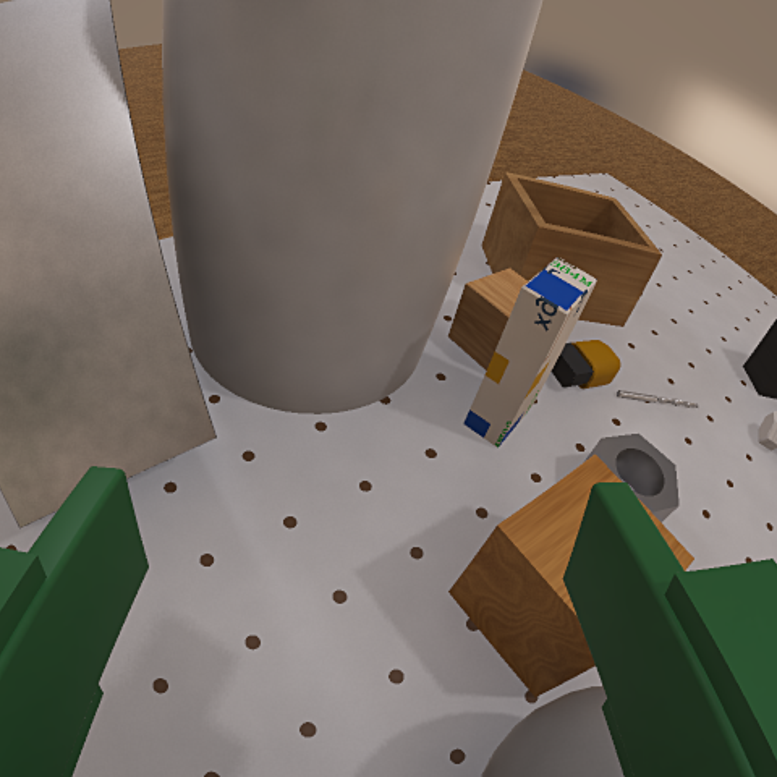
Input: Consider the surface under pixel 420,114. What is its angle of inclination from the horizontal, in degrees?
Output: 89
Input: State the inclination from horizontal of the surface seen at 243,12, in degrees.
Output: 89
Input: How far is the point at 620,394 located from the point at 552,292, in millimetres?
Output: 111
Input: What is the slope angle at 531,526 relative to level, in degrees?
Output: 0
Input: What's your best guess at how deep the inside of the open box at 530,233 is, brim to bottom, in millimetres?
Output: 49
